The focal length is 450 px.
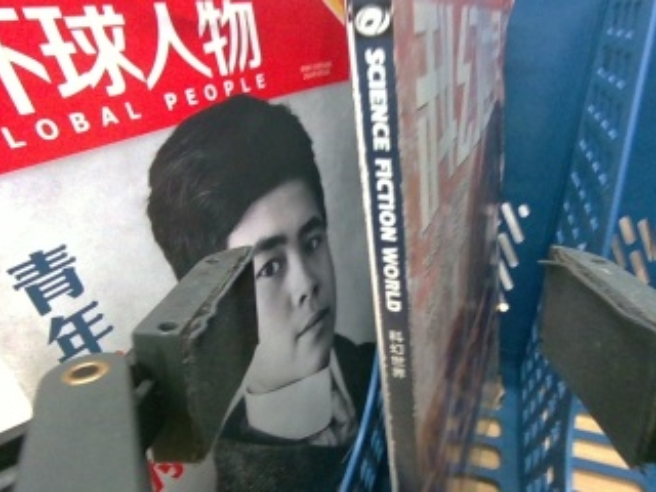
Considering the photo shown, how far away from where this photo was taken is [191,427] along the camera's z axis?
0.072m

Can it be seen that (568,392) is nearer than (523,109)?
Yes

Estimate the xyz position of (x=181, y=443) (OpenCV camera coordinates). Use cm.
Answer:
(-2.3, 3.2, 7.3)

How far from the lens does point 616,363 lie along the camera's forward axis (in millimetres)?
71

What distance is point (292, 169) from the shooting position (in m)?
0.230

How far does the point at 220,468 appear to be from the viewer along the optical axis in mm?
187

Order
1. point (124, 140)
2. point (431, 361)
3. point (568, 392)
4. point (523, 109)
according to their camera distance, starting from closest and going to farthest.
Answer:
point (431, 361) → point (124, 140) → point (568, 392) → point (523, 109)

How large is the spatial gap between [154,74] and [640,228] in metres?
0.276

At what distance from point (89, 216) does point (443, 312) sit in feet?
0.381

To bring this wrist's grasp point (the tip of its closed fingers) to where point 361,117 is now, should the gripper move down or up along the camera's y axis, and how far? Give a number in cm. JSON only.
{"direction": "up", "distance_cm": 2.7}

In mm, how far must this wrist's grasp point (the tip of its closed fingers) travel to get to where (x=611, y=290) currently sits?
49

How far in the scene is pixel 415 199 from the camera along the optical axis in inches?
3.14

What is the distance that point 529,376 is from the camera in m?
0.278

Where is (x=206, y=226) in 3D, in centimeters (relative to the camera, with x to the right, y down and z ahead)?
(-5.0, -0.8, 18.7)

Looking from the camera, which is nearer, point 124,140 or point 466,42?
point 466,42

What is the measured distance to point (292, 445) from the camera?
223 mm

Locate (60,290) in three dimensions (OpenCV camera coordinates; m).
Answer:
(-0.081, 0.013, 0.142)

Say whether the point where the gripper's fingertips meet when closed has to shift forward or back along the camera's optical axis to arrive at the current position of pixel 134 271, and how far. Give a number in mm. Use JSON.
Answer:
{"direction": "forward", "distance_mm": 50}

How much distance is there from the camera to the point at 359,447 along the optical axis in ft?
0.607

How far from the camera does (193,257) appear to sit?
0.182 m

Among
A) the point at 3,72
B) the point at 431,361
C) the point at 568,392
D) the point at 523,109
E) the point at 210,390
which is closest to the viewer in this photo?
the point at 210,390

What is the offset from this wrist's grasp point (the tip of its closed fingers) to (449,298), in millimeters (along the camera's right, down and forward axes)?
(16, 8, 7)

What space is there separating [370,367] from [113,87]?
0.684 feet

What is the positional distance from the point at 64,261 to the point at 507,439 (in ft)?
0.876

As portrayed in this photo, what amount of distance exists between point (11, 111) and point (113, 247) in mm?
48

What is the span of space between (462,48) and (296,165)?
131 millimetres

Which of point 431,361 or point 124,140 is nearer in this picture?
point 431,361
